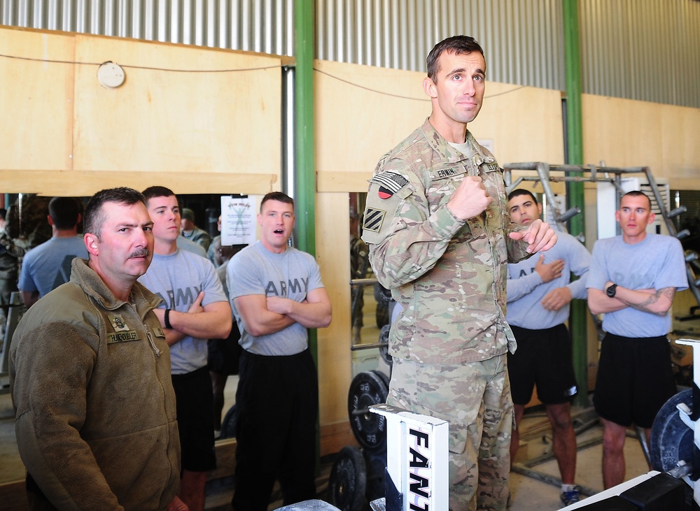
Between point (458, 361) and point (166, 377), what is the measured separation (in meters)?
0.91

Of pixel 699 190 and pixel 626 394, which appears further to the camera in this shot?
pixel 699 190

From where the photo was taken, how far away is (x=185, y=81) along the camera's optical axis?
367 cm

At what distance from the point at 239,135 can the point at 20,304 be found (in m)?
1.62

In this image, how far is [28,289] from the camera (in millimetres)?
3279

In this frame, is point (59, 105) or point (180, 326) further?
point (59, 105)

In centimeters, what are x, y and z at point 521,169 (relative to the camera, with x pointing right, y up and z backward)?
(130, 65, -454)

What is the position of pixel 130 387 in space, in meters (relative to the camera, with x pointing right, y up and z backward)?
(-0.63, -0.38, -1.71)

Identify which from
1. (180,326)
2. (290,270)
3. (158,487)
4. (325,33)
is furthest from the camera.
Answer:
(325,33)

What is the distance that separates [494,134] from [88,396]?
4.03 metres

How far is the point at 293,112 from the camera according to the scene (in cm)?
402

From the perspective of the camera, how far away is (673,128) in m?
6.00

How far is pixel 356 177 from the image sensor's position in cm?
425

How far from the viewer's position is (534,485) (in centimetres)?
376

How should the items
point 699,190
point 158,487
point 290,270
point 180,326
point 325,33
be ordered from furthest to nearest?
point 699,190 > point 325,33 > point 290,270 > point 180,326 > point 158,487

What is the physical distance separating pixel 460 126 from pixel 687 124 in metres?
5.22

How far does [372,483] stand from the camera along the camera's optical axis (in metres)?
3.33

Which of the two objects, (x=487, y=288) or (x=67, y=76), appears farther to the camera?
(x=67, y=76)

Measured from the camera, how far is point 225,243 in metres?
3.82

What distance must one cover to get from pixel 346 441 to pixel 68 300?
2937mm

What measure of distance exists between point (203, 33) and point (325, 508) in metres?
3.21

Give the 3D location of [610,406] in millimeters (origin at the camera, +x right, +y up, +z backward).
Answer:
(1466, -850, -3352)

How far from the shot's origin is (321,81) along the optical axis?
4.16 meters
